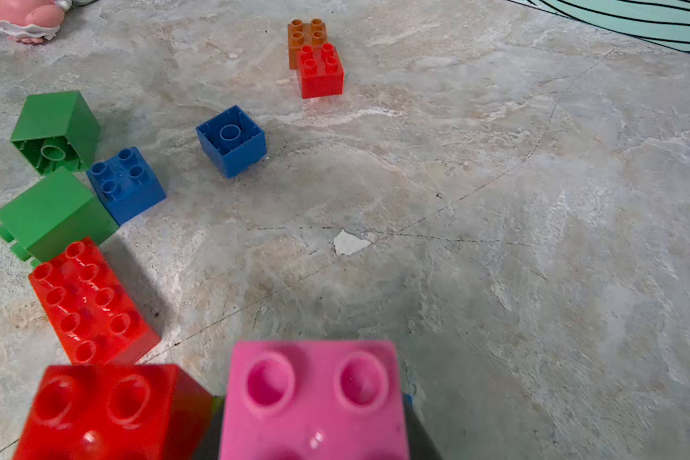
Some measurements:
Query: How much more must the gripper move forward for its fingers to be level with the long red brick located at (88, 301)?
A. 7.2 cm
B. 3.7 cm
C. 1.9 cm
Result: A
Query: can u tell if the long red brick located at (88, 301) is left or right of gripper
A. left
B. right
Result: A
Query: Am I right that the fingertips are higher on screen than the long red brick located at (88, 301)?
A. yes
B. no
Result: B
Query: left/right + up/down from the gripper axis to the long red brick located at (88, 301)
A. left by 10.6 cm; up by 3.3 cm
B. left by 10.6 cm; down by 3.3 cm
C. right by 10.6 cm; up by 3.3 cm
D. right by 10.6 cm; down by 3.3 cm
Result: B
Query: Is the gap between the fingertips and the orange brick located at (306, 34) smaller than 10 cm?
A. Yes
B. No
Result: B
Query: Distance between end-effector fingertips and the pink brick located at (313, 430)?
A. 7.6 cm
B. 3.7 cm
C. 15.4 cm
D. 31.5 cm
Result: B
